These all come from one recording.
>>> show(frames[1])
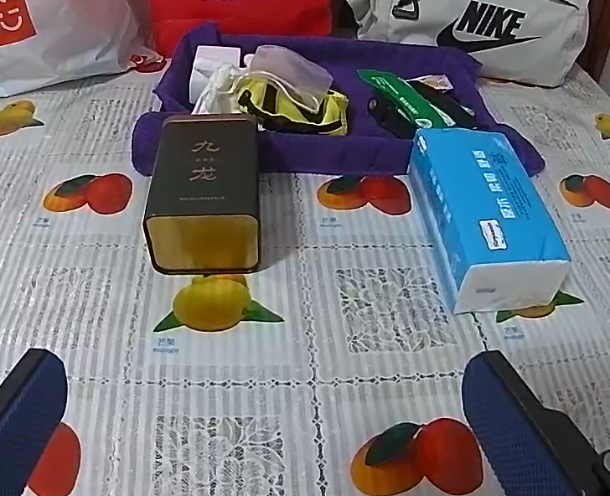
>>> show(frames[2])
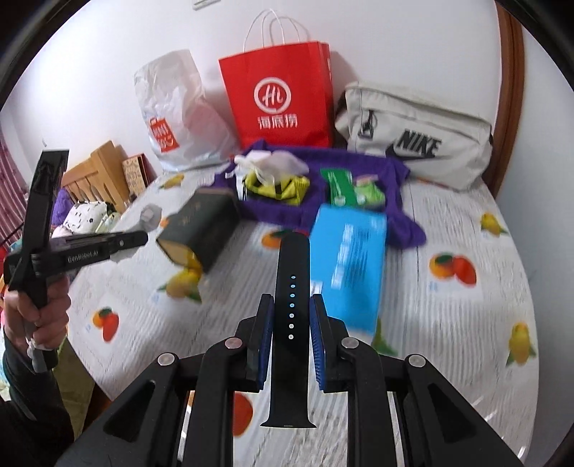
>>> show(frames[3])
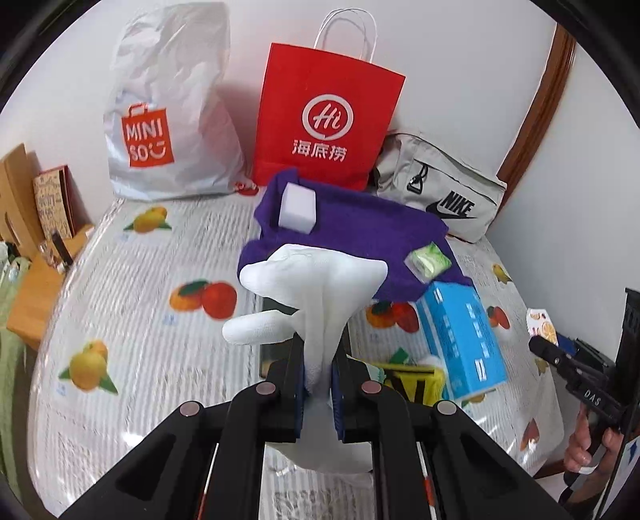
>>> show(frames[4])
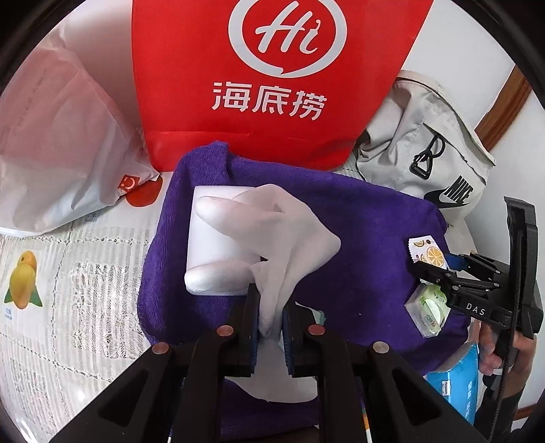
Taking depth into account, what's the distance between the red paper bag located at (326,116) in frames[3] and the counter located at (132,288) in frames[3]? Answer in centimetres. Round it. 39 cm
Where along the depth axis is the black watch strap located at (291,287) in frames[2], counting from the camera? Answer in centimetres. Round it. 12 cm
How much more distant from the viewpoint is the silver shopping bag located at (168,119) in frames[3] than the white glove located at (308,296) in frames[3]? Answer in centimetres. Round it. 12 cm
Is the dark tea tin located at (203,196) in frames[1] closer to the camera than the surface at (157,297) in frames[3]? no
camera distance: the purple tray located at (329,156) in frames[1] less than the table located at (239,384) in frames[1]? no
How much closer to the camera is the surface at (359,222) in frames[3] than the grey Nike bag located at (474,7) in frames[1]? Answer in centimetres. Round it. 13 cm
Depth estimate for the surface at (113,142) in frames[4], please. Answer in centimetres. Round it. 14 cm
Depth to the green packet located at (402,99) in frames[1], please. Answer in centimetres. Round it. 50 cm
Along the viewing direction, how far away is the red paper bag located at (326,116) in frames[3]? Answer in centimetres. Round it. 34 cm
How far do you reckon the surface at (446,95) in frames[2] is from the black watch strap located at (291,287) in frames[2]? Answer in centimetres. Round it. 61 cm
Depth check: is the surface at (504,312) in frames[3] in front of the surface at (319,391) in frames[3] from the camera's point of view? no
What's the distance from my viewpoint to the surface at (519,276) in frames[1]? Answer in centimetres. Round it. 34 cm
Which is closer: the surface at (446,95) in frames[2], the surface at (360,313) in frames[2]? the surface at (360,313) in frames[2]
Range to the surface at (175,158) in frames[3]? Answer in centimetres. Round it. 28 cm
